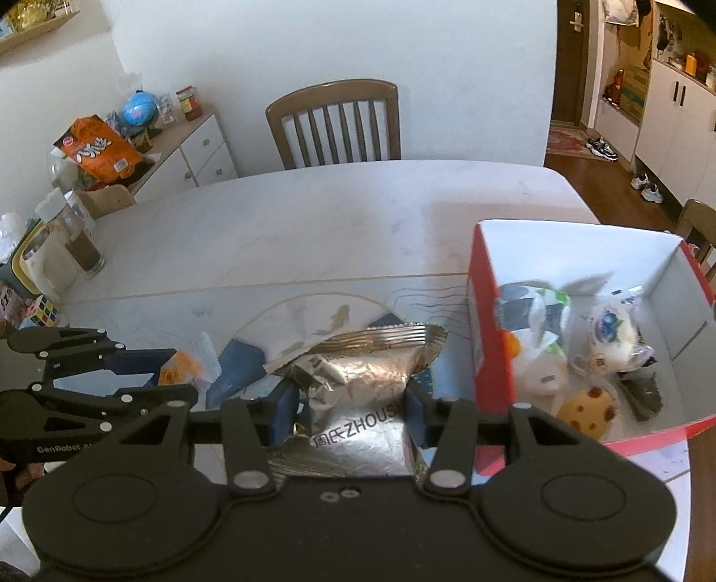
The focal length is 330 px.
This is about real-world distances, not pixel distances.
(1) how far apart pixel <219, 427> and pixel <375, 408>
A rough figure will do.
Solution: They're about 6 cm apart.
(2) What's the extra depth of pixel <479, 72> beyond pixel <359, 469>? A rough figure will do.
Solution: 74 cm.
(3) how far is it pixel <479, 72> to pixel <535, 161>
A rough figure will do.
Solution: It's about 45 cm.
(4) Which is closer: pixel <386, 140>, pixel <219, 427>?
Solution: Should be pixel <219, 427>.
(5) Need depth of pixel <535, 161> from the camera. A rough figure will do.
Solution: Somewhere near 110 cm.
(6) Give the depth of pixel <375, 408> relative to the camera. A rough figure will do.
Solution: 12 cm.
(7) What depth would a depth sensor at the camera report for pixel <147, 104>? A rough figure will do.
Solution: About 91 cm.
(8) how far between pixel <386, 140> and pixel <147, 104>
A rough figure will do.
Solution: I get 92 cm.
